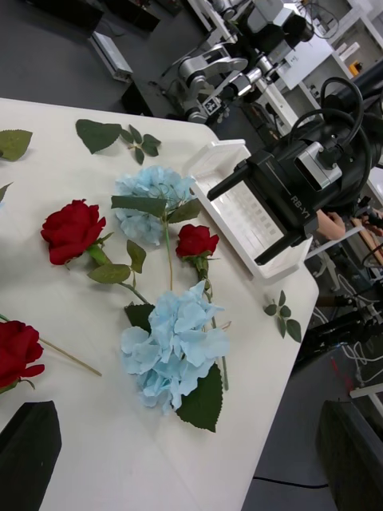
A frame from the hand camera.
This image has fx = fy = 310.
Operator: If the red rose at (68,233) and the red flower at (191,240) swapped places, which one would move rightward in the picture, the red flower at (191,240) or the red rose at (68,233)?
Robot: The red rose
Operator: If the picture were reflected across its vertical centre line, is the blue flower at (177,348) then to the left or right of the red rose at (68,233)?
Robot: Left
